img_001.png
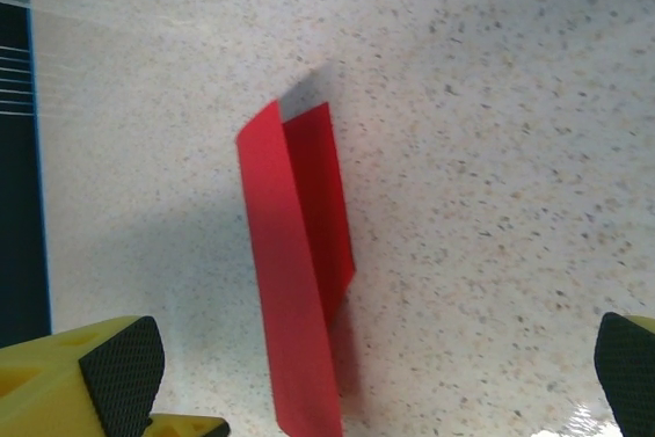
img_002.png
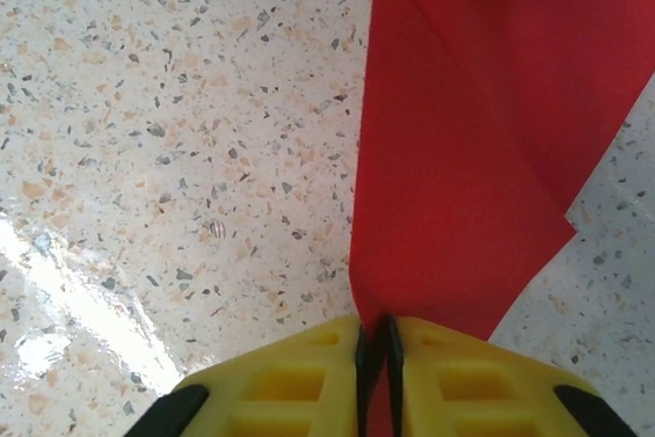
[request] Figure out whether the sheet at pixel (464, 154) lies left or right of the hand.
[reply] right
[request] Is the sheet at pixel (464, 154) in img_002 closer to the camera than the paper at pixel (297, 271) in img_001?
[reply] Yes.
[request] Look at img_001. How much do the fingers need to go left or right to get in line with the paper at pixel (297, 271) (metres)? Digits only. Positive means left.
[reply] +0.044
